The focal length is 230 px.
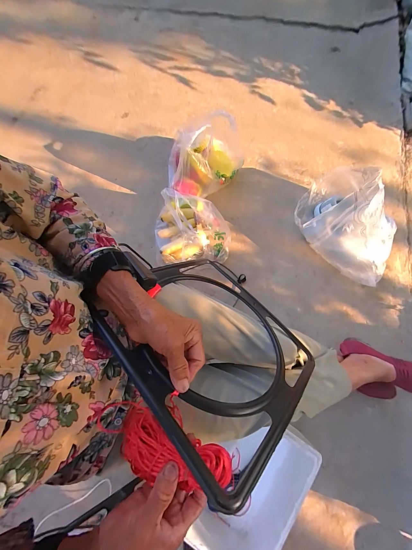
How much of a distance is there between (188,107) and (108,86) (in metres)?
0.46

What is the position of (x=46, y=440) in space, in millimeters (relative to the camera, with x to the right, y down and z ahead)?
(-149, 155, 213)

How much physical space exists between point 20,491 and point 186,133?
2.620 feet

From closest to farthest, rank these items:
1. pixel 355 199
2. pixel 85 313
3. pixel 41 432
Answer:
1. pixel 41 432
2. pixel 85 313
3. pixel 355 199

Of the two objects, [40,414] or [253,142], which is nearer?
[40,414]

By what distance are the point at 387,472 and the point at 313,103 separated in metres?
1.46

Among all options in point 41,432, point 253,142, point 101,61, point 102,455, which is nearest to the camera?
point 41,432

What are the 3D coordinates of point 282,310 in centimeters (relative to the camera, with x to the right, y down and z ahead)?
(26.7, 12.4, 79.8)

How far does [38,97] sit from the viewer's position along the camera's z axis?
42.34 inches

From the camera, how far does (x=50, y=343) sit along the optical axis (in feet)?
0.76

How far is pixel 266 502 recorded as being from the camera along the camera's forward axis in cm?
63.8

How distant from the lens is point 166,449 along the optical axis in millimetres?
279

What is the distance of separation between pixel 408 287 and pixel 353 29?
1390 millimetres

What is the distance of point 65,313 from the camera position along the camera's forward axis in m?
0.24

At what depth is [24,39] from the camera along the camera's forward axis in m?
1.27

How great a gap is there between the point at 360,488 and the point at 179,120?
151.7 cm

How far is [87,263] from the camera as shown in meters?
0.29

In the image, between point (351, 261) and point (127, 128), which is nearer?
point (351, 261)

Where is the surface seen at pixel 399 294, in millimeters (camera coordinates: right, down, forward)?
(713, 73, 838)

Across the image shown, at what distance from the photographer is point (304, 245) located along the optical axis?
86.0 cm

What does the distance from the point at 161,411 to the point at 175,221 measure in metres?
0.63

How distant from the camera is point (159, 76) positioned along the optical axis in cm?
120.7

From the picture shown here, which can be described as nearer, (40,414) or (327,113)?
(40,414)
